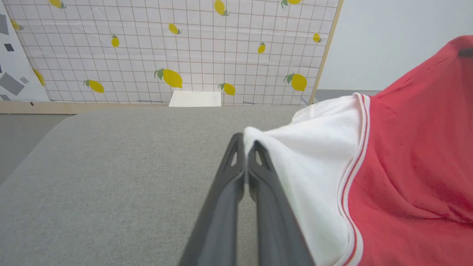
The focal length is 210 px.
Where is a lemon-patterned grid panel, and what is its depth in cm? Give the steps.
Location: (180, 38)
Endpoints: (20, 41), (327, 41)
Size in pixels = 327 − 20 = 307 px
Real size ≈ 126.5 cm
Depth = focal length × real size ÷ size in pixels = 210 × 126.5 ÷ 307 = 86.5 cm
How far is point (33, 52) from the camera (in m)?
0.81
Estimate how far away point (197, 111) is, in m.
0.47
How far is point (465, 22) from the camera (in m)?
1.08
